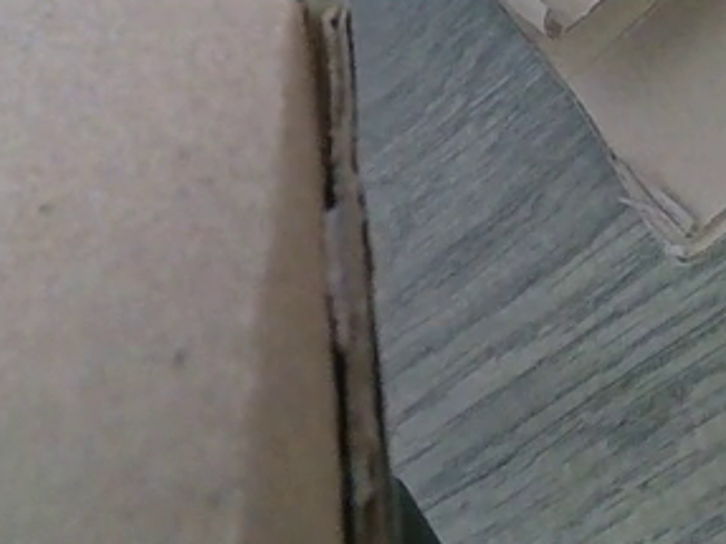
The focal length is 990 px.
What's the distance to the spot at pixel x=469, y=3 from the camera position (cm)? Roughly is fine.
26 centimetres
Depth to the spot at pixel x=461, y=54, please. [cm] Roughly is fine.
26 centimetres
Which is the more faraway one, the spot at pixel x=428, y=13 or the spot at pixel x=719, y=317?
the spot at pixel x=428, y=13
Determine whether the spot at pixel x=519, y=36 is located at a distance greater than 20 centimetres from the camera.
yes
Could you estimate how far the spot at pixel x=621, y=208 is from the camera (cm)? Roughly is fine.
23 centimetres
